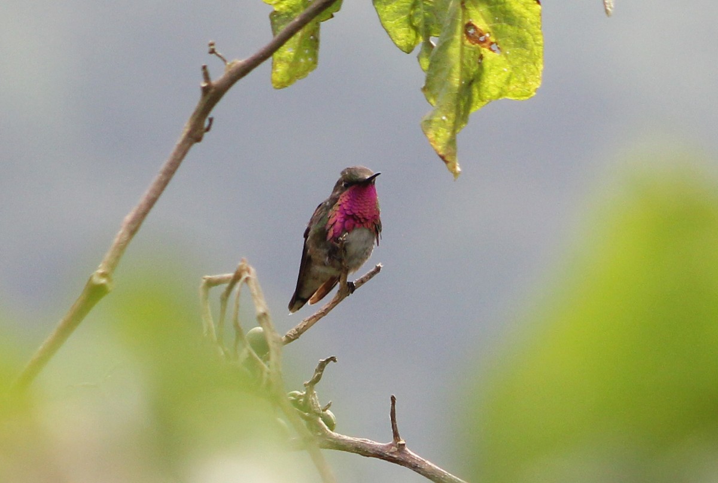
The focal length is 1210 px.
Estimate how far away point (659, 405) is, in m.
0.24
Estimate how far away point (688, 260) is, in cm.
24.0
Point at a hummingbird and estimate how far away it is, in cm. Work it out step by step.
Position in the image: (338, 228)
Endpoints: (295, 311), (371, 170)
Apparent size = √((371 - 295)² + (311 - 170)²) = 160 px
Actual size ≈ 7.8 cm
Depth = focal length × actual size / apparent size = 1210 × 7.8 / 160 = 59.0 cm
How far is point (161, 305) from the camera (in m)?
0.24
